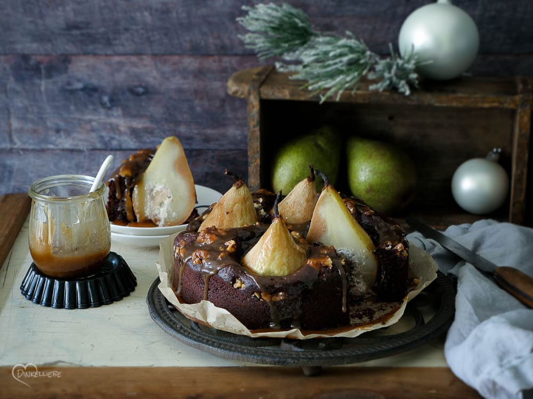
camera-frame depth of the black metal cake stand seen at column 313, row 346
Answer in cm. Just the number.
75.0
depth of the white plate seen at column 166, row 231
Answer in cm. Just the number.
95.0
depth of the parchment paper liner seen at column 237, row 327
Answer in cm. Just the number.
75.3
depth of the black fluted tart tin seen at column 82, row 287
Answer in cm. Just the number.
83.5
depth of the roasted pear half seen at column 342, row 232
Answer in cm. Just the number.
80.7
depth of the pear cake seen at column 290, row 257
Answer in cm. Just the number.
76.2
